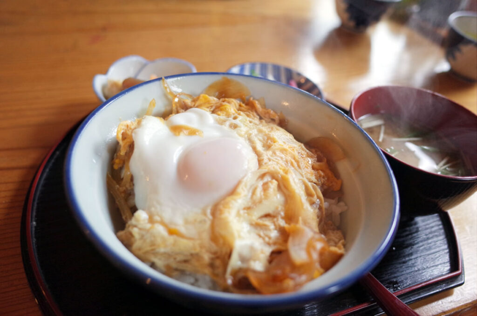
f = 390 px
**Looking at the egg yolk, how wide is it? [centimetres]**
I'd say 4.3 cm.

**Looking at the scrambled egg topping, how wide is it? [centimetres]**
I'd say 12.5 cm.

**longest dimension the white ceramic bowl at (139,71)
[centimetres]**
It measures roughly 10.4 cm.

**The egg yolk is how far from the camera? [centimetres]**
It's roughly 23.5 cm from the lens.

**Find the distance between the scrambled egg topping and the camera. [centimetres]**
That's 21.9 cm.

